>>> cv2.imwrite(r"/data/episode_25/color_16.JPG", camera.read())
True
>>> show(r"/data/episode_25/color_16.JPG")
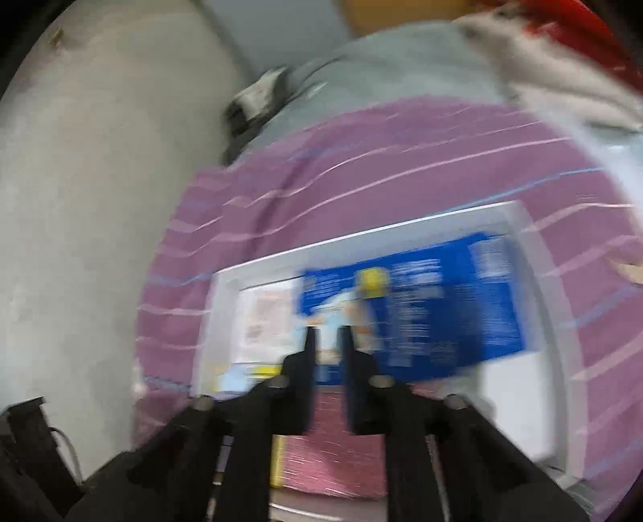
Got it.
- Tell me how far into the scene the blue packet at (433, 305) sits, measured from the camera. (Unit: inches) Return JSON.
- {"value_in": 6.3}
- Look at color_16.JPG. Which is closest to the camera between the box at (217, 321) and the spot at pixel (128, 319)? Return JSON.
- {"value": "box at (217, 321)"}
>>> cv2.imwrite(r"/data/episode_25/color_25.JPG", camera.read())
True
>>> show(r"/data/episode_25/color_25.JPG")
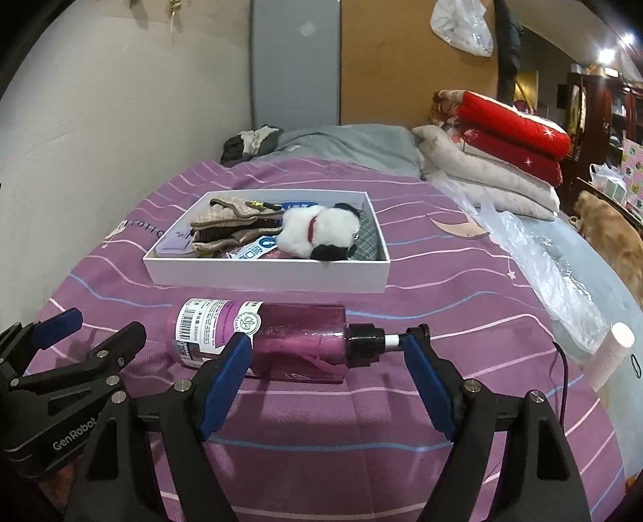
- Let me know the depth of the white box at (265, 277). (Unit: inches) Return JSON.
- {"value_in": 9.2}
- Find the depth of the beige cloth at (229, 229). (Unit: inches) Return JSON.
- {"value_in": 10.1}
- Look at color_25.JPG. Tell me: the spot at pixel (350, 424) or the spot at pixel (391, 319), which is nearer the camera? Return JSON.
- {"value": "spot at pixel (350, 424)"}
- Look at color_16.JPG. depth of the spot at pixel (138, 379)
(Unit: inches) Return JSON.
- {"value_in": 7.4}
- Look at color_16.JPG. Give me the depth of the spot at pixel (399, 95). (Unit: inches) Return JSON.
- {"value_in": 14.1}
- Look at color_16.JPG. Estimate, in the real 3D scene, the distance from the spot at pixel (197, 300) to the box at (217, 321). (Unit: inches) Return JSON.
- {"value_in": 1.6}
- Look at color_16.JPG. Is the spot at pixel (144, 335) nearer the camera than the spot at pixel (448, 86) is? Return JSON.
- {"value": true}
